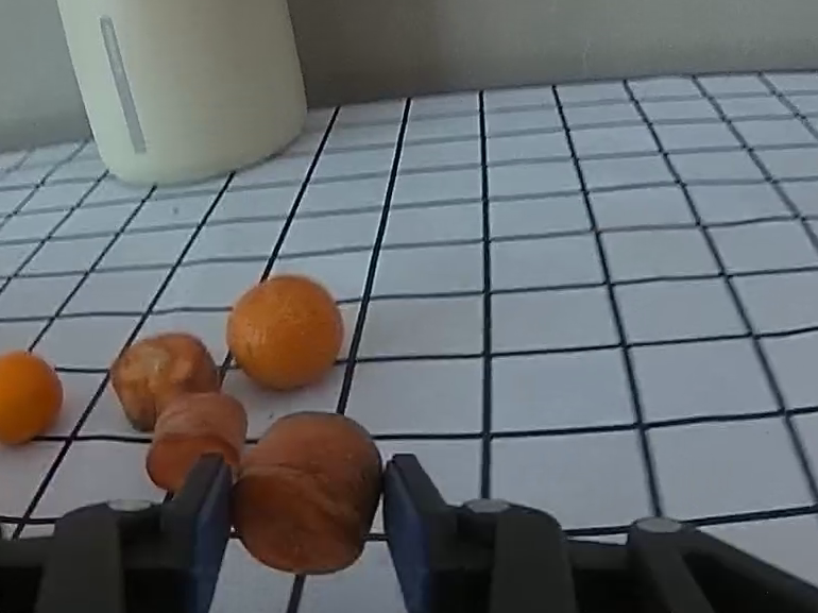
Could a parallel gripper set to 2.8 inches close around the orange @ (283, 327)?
yes
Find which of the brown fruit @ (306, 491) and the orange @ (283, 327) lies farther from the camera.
the orange
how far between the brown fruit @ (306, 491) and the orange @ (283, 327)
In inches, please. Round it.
about 5 inches
